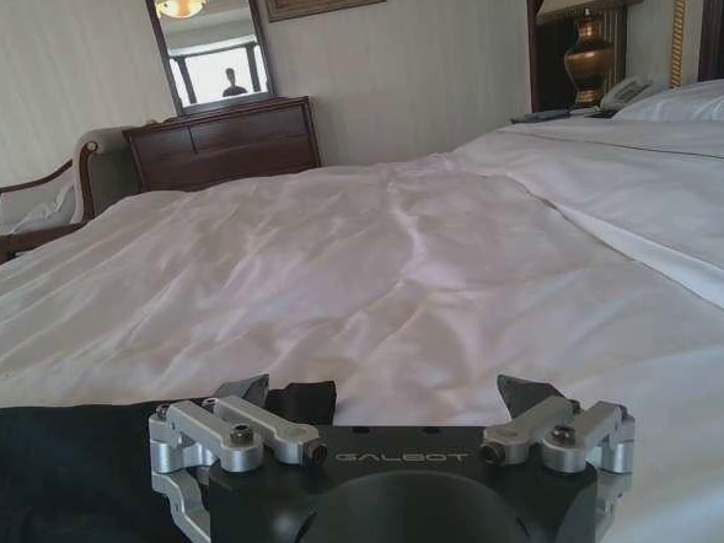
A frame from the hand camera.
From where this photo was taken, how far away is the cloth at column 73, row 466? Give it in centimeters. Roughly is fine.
32
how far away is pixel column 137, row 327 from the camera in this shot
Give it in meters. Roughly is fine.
0.60
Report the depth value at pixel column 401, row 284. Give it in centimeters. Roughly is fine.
61
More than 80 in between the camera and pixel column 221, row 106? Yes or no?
Yes
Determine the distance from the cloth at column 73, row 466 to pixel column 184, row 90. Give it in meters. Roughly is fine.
3.42
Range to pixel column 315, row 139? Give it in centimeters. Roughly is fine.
303
